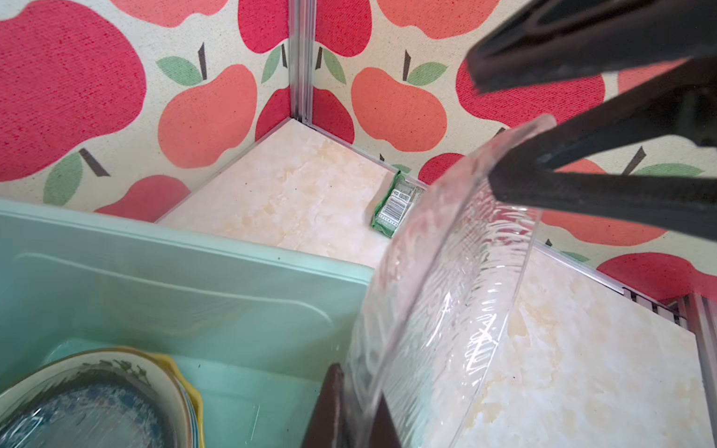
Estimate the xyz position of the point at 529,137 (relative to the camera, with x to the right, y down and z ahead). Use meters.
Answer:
(0.054, -0.026, 0.098)

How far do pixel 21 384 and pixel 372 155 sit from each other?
1.829 feet

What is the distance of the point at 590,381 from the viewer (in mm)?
401

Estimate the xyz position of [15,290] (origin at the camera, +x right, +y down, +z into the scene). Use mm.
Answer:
(-284, 51, 255)

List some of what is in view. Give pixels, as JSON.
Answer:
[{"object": "clear glass plate", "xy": [442, 313]}]

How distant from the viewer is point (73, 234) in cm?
20.7

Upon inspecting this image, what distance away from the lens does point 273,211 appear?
470 millimetres

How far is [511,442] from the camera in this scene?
352 millimetres

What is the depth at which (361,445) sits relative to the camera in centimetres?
6.9

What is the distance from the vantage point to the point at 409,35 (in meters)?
0.461

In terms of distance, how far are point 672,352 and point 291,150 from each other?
618 mm

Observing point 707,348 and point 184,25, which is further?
point 707,348

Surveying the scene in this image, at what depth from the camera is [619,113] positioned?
9.0 centimetres

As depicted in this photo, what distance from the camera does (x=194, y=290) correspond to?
24.2 cm

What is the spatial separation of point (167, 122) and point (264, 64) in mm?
191

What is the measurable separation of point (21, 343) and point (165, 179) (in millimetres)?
225

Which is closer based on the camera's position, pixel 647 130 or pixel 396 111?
pixel 647 130

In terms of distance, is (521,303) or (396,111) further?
(396,111)
